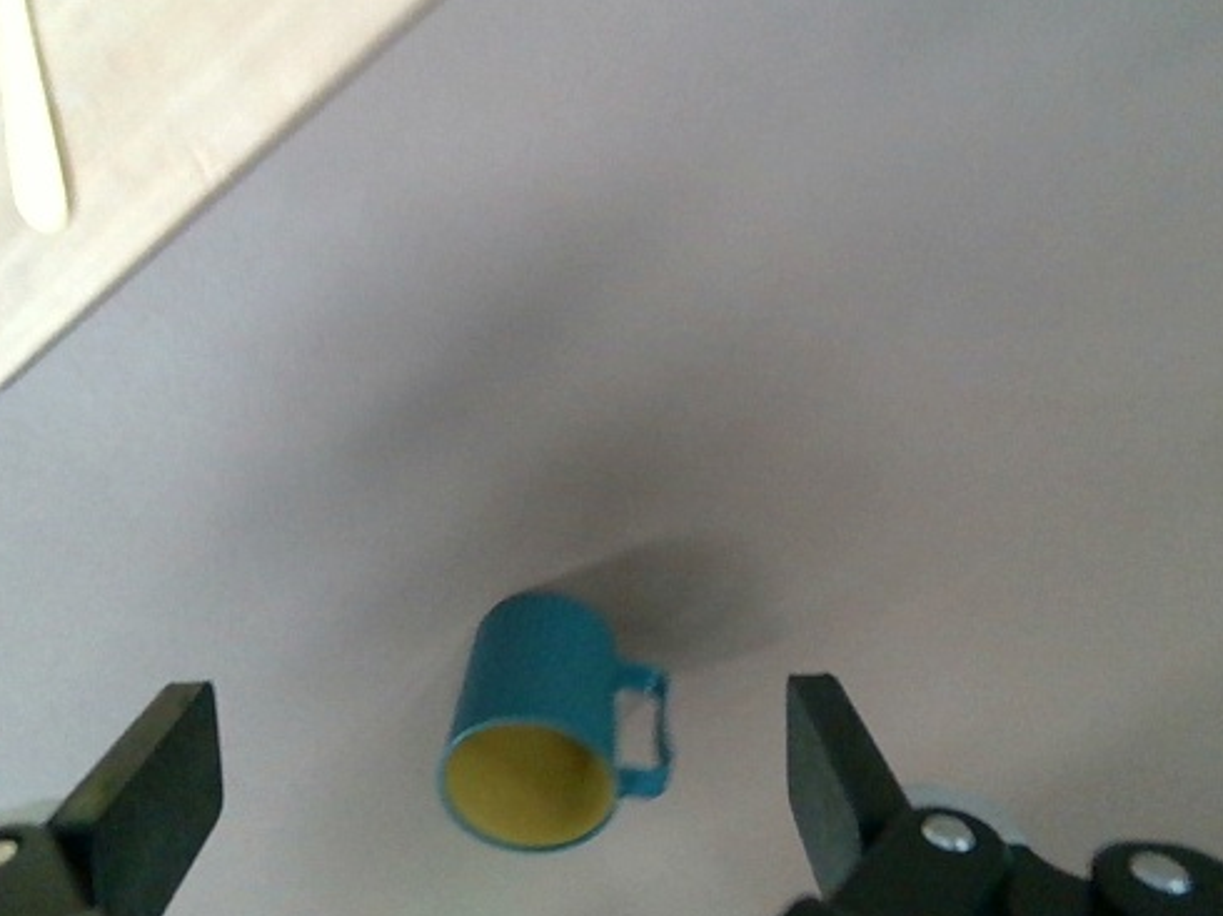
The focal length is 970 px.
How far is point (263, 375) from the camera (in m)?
0.47
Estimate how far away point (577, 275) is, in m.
0.44
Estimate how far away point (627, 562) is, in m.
0.49
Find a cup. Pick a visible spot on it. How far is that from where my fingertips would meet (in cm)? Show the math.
Where the fingertips would meet: at (506, 687), depth ~ 16.4 cm
Cup: at (532, 779), depth ~ 44.2 cm
Forward = object depth - fingertip depth = 44.2 - 16.4 = 27.8 cm
Right of the fingertips ~ -0.6 cm
Down from the fingertips ~ 14.4 cm
Distance = sqrt(forward**2 + right**2 + down**2) = sqrt(27.8**2 + (-0.6)**2 + 14.4**2) = 31.3 cm
